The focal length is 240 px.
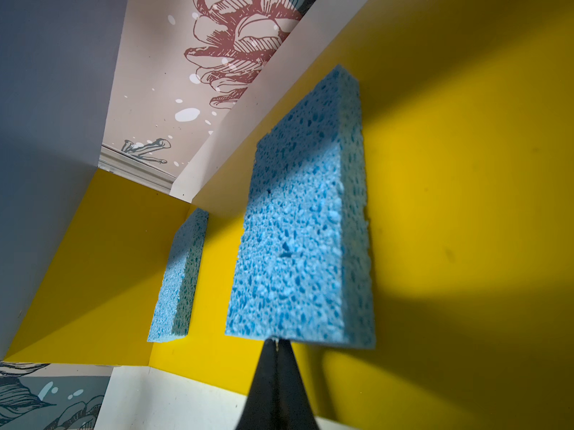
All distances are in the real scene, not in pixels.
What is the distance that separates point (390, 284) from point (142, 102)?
54.2 centimetres

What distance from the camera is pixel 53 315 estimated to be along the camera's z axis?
230 millimetres

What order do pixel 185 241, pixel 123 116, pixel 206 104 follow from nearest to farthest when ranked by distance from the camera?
pixel 185 241 < pixel 206 104 < pixel 123 116

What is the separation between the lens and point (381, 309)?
8.3cm

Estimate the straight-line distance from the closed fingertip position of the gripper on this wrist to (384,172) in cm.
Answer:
7.8

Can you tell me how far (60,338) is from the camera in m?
0.23

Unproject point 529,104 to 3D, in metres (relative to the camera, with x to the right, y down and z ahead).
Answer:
(0.066, -0.028, 0.068)

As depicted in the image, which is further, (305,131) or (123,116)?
(123,116)

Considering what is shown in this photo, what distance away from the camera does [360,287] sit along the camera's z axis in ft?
0.27

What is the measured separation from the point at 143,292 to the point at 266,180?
240 mm

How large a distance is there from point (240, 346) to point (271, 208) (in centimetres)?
7.9

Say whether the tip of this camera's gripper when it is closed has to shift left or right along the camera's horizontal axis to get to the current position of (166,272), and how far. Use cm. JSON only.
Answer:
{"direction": "left", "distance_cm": 13.4}

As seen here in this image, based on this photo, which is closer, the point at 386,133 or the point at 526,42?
the point at 526,42

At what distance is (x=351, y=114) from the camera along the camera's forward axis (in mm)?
114

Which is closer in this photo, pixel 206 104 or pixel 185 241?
pixel 185 241

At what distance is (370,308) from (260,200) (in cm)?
7.7

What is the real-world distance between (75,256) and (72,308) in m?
0.05

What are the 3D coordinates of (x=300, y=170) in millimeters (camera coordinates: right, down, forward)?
(6, -20, 115)

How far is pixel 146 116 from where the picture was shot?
19.30 inches

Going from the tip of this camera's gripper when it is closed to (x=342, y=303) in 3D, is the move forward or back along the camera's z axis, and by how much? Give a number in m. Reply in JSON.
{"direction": "back", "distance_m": 0.020}

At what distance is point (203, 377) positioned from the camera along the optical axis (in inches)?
6.44

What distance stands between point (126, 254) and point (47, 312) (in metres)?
0.08

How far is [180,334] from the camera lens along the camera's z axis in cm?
20.2

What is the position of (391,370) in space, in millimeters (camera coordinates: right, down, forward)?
(32, 44, 75)

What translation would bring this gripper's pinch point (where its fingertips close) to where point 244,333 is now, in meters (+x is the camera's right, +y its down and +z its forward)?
(-0.014, 0.000, 0.012)

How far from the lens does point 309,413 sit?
0.06m

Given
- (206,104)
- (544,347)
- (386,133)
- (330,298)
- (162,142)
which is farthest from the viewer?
(162,142)
